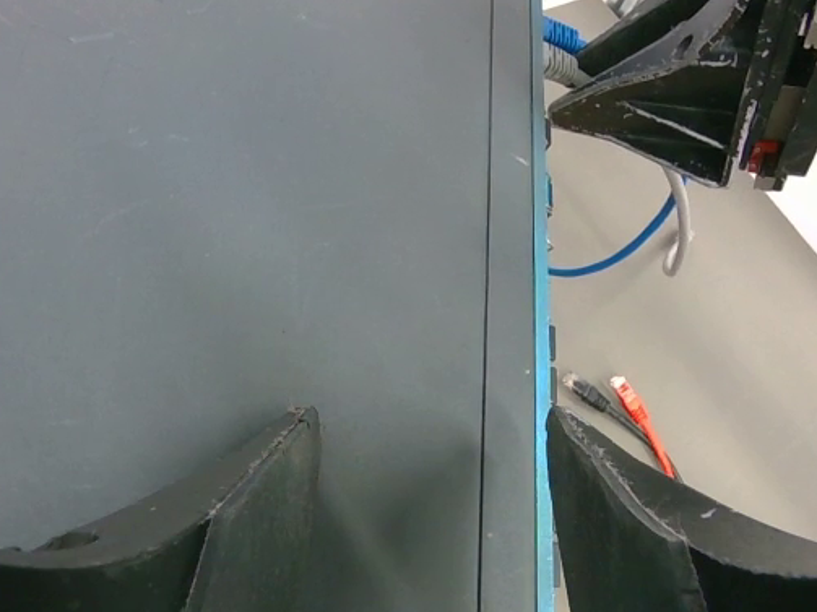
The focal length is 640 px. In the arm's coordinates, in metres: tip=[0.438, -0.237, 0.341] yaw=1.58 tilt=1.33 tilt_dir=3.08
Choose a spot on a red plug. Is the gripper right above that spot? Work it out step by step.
Red plug: pixel (632, 401)
Where the gripper would land: (416, 439)
Gap right in the picture ≈ 0.256 m
Gap up in the picture ≈ 0.139 m
Picture right, in the arm's axes = (cos(yaw), sin(yaw)) = (cos(1.58), sin(1.58)) = (-0.009, 1.000)
Picture up, in the arm's axes = (-sin(yaw), cos(yaw)) = (-1.000, -0.009)
Move = gap right × picture right + gap up × picture up = 0.256 × (-0.009, 1.000) + 0.139 × (-1.000, -0.009) = (-0.141, 0.255) m
Goal = tip + move = (0.438, -0.237) + (-0.141, 0.255) = (0.297, 0.018) m
Length of the move = √((-0.141)² + 0.255²) = 0.291 m
Lined up (within 0.02 m)? 0.291 ≥ 0.02, so no
